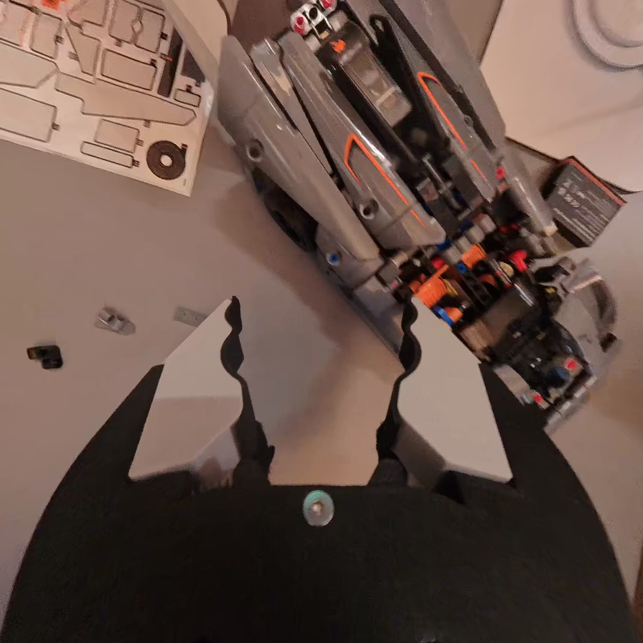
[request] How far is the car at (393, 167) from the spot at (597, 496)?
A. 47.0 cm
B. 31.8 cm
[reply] B. 31.8 cm
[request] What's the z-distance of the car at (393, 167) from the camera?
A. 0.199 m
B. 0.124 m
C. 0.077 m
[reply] B. 0.124 m
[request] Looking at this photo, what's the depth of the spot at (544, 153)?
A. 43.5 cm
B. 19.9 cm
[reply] B. 19.9 cm
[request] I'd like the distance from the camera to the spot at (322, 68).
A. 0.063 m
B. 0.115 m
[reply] B. 0.115 m
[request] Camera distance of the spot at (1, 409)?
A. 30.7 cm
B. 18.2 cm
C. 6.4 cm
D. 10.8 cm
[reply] B. 18.2 cm
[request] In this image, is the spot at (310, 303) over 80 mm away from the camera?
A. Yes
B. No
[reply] A. Yes
